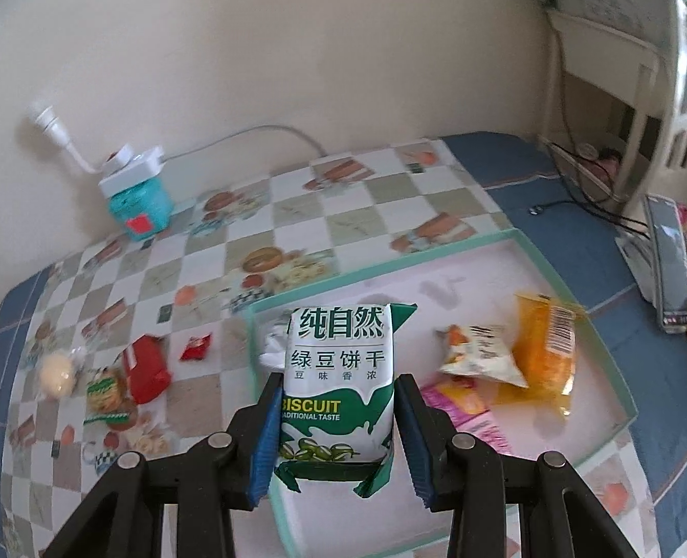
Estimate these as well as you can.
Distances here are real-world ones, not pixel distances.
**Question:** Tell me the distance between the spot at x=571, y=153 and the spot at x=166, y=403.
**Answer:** 75 centimeters.

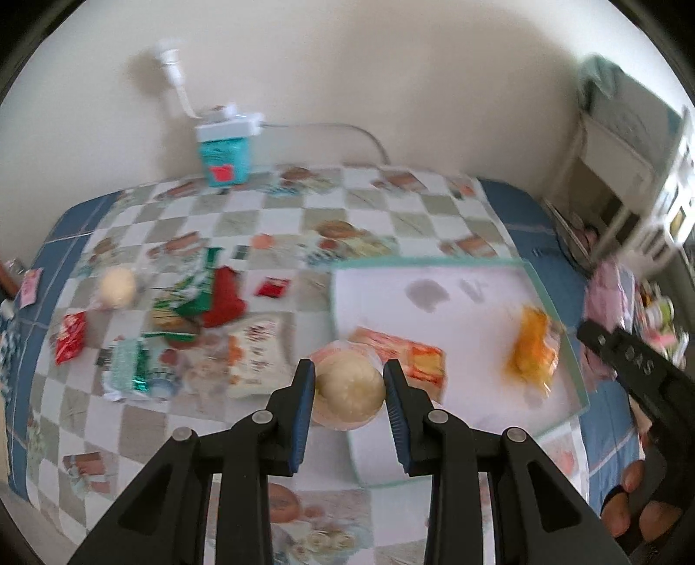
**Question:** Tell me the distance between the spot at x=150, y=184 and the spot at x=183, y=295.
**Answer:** 41 centimeters.

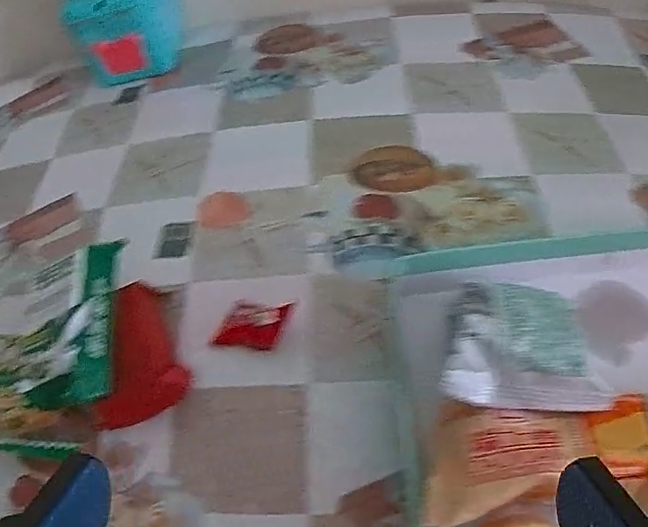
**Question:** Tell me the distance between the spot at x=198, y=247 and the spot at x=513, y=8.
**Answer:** 33 centimeters.

